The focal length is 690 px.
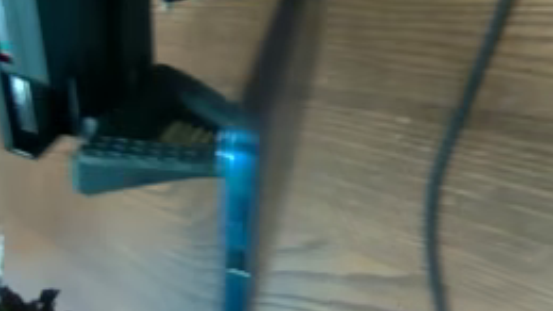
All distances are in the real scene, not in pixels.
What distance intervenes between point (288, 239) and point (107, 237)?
0.277m

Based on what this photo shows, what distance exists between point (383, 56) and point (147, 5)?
5.74 inches

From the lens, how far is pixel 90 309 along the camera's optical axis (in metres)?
0.709

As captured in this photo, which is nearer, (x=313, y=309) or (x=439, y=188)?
(x=439, y=188)

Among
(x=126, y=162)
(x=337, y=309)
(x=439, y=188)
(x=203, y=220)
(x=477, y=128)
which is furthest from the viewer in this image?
(x=203, y=220)

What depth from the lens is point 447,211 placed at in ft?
1.125

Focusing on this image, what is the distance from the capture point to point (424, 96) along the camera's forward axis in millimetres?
348

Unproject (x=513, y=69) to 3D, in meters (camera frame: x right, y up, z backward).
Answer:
(0.108, 0.039, -0.305)

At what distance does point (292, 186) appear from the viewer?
17.30 inches

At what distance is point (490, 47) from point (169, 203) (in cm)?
32.9

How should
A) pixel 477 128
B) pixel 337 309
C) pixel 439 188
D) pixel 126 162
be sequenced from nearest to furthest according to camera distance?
pixel 126 162 < pixel 477 128 < pixel 439 188 < pixel 337 309

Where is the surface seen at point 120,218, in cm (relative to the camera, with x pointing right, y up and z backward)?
(-14.0, -5.5, -64.5)

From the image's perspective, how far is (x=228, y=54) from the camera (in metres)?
0.488

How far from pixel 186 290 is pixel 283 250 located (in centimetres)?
13.4

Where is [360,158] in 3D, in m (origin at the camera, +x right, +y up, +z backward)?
(0.048, -0.001, -0.389)

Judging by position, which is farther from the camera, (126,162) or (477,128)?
(477,128)

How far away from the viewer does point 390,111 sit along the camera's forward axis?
1.207ft

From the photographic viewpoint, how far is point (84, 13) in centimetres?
24.3

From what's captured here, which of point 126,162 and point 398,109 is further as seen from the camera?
point 398,109

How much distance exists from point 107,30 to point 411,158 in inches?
6.73

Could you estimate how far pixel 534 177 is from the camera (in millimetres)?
301

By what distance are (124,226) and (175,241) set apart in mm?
91

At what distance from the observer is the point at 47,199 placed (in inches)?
31.40
